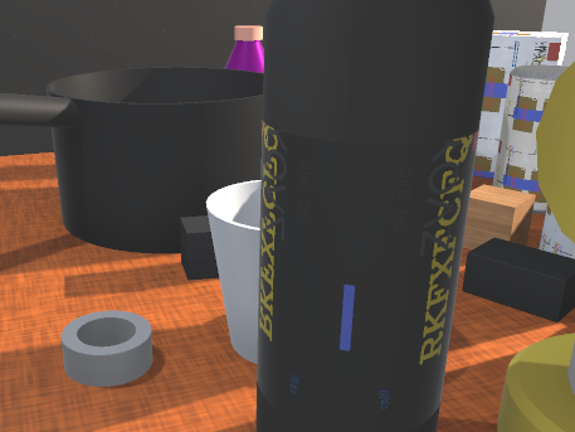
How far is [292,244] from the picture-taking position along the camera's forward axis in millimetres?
233

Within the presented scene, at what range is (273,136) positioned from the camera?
0.756ft

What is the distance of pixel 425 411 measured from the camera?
0.26 m

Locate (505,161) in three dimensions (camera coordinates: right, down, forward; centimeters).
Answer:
(19.3, -4.8, 62.2)

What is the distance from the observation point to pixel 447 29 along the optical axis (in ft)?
0.67

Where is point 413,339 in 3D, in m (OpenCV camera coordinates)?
(0.044, 0.044, 0.239)

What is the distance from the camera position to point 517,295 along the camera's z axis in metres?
0.44

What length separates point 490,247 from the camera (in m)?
0.46

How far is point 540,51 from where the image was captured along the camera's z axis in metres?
0.67

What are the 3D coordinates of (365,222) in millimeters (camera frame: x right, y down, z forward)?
(25, 2, 220)

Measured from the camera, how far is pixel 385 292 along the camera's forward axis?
228 millimetres

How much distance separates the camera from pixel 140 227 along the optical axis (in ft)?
1.62
